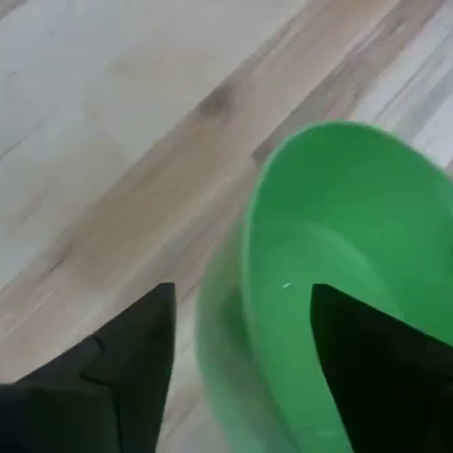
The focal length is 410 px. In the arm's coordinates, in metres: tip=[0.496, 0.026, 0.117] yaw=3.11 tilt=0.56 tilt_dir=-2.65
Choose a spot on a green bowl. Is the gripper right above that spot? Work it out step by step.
Green bowl: pixel (360, 222)
Going straight down, the gripper lands at: (114, 247)
Offset right in the image ≈ 0.058 m
Offset up in the image ≈ 0.018 m
Image right, in the arm's axes = (cos(yaw), sin(yaw)) = (cos(3.11), sin(3.11)) = (-1.000, 0.032)
Image up, in the arm's axes = (-sin(yaw), cos(yaw)) = (-0.032, -1.000)
Move = offset right × image right + offset up × image up = 0.058 × (-1.000, 0.032) + 0.018 × (-0.032, -1.000) = (-0.059, -0.016) m
Target = tip + move = (0.496, 0.026) + (-0.059, -0.016) = (0.437, 0.010) m
Distance to move = √((-0.059)² + (-0.016)²) = 0.061 m
Lined up (within 0.02 m)? 0.061 ≥ 0.02, so no
